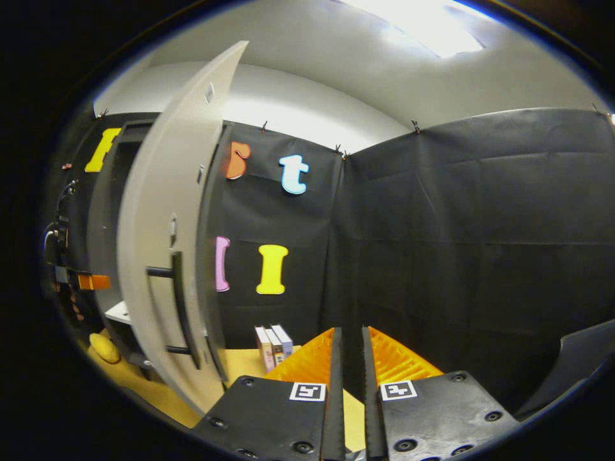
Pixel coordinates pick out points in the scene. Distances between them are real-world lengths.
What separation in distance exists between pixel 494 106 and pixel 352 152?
171.0 cm

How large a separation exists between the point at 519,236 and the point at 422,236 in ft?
1.377

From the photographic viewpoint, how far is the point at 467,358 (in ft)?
1.534

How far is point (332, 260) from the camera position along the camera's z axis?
1242 millimetres

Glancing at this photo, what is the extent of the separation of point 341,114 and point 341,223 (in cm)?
115.0

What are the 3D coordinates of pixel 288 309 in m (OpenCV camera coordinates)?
(-0.128, 0.523, 1.137)

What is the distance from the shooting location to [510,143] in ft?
1.489

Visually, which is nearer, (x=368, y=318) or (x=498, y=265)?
(x=498, y=265)

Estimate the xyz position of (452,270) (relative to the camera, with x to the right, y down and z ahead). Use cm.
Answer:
(55.1, 17.7, 63.7)

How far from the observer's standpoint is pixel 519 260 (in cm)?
41.3

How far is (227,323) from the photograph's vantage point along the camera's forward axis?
0.971 metres

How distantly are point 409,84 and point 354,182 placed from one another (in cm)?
140.2

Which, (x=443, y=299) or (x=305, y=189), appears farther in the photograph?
(x=305, y=189)

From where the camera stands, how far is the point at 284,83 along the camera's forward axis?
1336mm

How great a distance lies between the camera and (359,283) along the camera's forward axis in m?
1.038

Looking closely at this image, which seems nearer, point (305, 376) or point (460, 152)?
point (305, 376)

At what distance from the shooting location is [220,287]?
0.959 m

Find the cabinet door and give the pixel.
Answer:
[162, 256]
